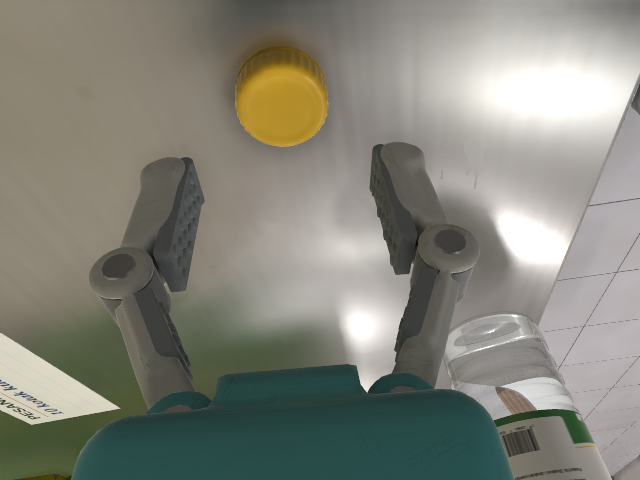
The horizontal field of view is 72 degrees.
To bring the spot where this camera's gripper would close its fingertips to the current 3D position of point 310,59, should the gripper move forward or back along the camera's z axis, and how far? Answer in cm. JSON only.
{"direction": "forward", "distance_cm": 2.6}

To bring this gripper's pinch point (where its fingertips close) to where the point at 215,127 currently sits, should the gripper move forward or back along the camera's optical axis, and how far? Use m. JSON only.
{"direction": "forward", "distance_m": 0.044}

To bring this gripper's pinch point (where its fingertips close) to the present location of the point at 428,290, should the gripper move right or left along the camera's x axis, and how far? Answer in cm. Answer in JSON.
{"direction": "right", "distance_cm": 3.0}

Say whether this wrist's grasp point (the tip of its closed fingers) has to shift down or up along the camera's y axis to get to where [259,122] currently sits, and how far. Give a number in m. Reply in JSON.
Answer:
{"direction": "up", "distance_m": 0.026}

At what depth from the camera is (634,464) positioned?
12.548 ft

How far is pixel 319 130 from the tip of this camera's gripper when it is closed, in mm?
57

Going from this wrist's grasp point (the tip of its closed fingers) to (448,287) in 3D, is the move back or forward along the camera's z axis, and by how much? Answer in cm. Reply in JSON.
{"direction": "back", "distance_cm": 3.1}

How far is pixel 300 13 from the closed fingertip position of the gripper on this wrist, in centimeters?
5.9

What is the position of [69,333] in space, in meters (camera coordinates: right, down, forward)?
(-0.145, 0.054, 0.256)

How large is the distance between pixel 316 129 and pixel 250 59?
0.031 meters

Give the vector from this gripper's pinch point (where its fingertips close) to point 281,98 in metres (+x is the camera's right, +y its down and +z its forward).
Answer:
(-0.003, -0.032, 0.023)

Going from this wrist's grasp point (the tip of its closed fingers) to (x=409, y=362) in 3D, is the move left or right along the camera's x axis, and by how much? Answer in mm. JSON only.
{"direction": "right", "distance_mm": 26}

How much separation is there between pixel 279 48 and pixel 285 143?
0.031 metres

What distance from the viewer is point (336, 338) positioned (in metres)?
0.284

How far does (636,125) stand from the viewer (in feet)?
3.838

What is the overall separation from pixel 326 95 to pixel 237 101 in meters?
0.029

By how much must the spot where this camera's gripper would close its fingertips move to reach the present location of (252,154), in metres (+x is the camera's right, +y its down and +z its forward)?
(-0.017, -0.020, 0.054)

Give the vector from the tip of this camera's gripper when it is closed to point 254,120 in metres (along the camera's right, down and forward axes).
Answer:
(-0.013, -0.026, 0.029)

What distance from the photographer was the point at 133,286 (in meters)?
0.089

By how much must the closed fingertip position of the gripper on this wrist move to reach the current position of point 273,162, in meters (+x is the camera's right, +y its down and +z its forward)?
(-0.009, -0.017, 0.058)
